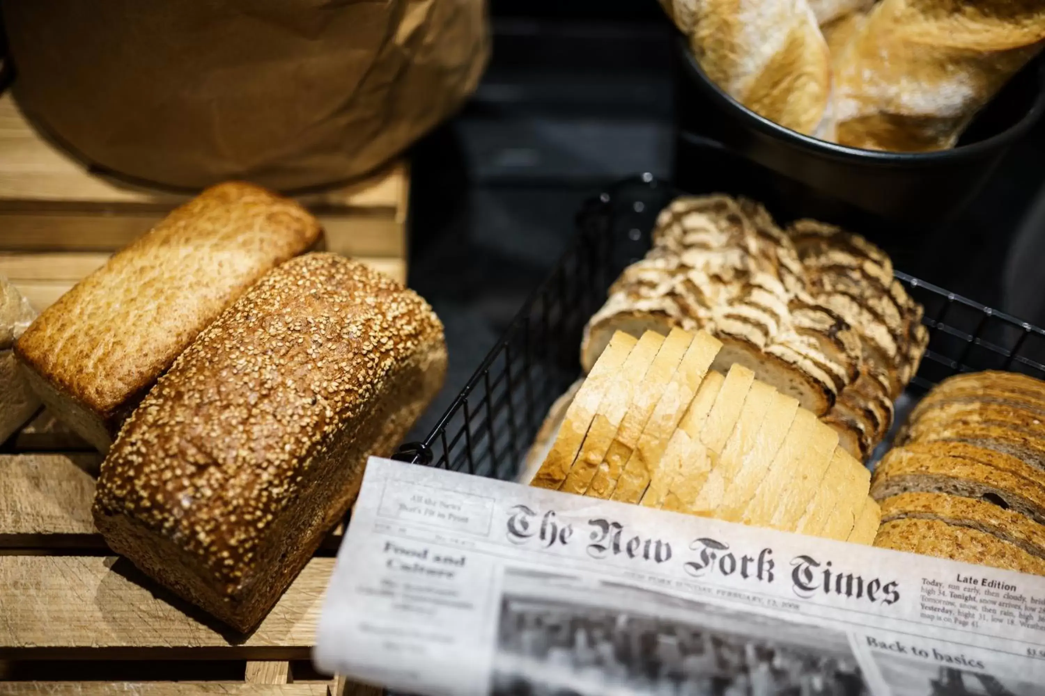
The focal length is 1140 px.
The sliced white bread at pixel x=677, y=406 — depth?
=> 59.1 centimetres.
